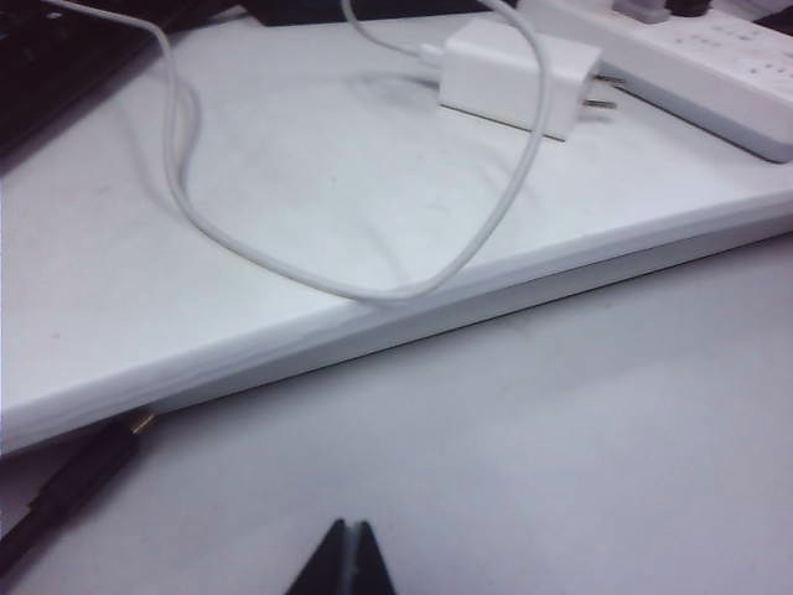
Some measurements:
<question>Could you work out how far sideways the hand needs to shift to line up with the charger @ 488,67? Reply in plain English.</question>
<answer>The side-to-side move that centers the gripper on the charger @ 488,67 is 4.4 cm to the right.</answer>
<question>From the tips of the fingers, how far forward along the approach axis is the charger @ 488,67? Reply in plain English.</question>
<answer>Moving straight along its axis, the tool tip reaches the level of the charger @ 488,67 after 20.8 cm.</answer>
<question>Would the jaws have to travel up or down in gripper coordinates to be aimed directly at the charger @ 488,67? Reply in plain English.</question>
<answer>In the gripper's frame, the vertical direction toward the charger @ 488,67 is up.</answer>
